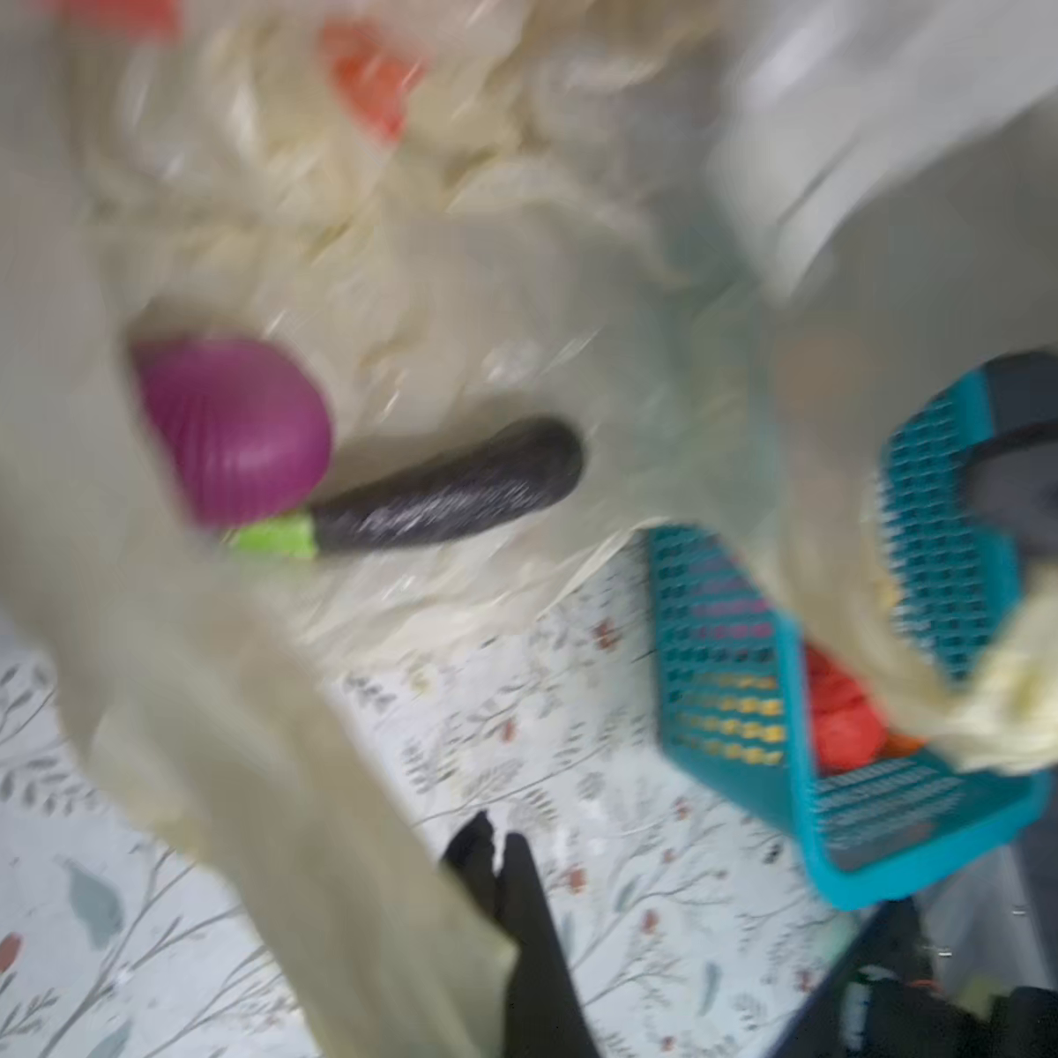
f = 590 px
Question: Suppose something hits the purple onion on the side next to the dark eggplant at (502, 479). Does the purple onion move left or right in the image?
Answer: left

Question: Does a tool sliding straight from the purple onion to the dark eggplant move toward the image's left edge?
Answer: no

Question: To move the turquoise basket at (890, 824) toward the middle of the image, do I slide it left or right?
Answer: left

